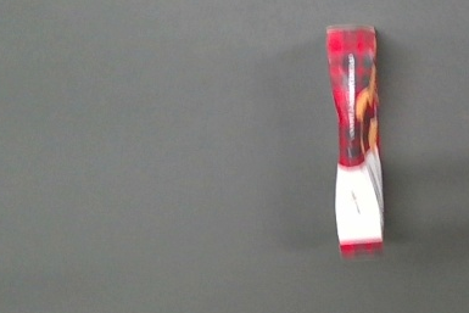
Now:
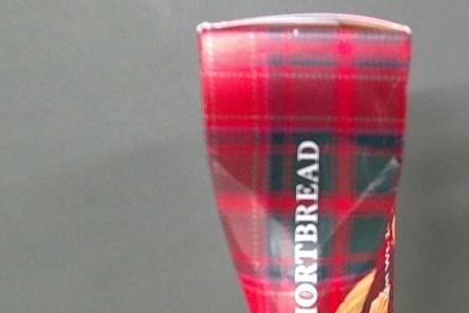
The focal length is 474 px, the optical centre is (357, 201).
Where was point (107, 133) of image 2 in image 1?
[221, 37]
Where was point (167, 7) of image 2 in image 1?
out of view
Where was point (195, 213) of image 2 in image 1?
[273, 102]
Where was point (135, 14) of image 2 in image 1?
out of view
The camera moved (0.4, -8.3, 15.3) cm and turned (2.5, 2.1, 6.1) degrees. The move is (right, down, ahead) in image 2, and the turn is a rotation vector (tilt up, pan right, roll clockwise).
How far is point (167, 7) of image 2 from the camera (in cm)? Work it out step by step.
Match in image 1: out of view, so can't triangulate
Depth: about 31.4 cm
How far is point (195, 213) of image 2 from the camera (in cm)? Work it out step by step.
Match in image 1: (273, 102)
Lens distortion: small
Corrected for the turn = (273, 102) rotated by (-2.5, -2.1, -6.1) degrees = (247, 133)
Parallax in y = 133 - 213 = -80 px
Pixels from centre = 133 - 201 = -68 px
Depth = (focal length * move down - pixels from centre * move ahead) / parallax = (474 * (-8.3) - (-68) * 15.3) / (-80) = (-3934.2 - (-1040.4)) / (-80) = -2893.8 / (-80) = 36.2 cm
